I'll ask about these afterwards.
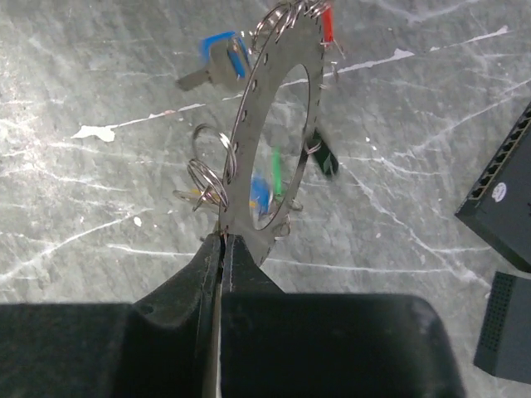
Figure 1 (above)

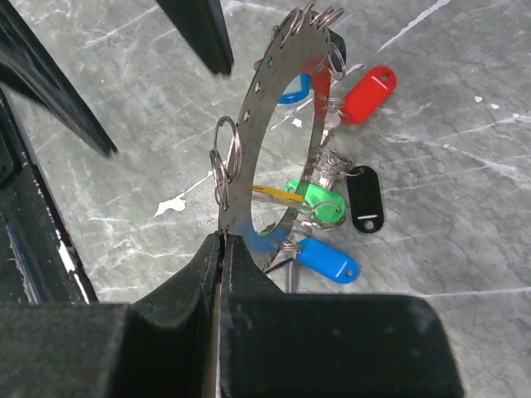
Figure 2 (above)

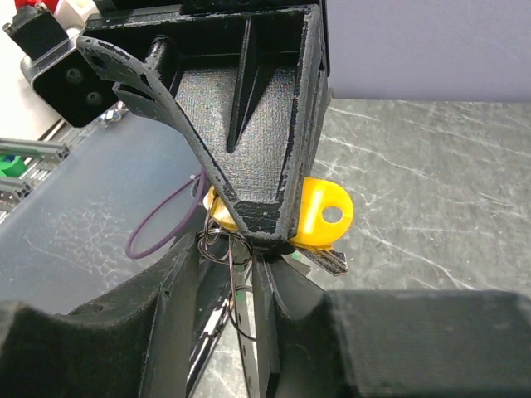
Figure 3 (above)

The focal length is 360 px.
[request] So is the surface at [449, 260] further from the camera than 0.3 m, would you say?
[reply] yes
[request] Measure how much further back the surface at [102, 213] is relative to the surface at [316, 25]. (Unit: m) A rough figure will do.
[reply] approx. 0.48 m
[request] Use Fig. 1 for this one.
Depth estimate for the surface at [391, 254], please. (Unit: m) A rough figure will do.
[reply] approx. 0.36 m
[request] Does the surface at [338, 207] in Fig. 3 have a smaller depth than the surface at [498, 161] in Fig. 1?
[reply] yes
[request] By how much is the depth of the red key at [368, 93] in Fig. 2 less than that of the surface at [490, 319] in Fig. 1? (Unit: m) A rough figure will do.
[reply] 0.13 m
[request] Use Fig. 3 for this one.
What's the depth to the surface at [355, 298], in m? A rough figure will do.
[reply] approx. 0.04 m
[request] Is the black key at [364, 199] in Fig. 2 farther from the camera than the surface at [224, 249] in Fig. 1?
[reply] yes
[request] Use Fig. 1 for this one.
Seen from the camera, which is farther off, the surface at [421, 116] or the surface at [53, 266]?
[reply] the surface at [421, 116]
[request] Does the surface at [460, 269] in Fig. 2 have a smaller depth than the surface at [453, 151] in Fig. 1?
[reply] yes
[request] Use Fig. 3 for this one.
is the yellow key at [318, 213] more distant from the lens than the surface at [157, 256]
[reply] no
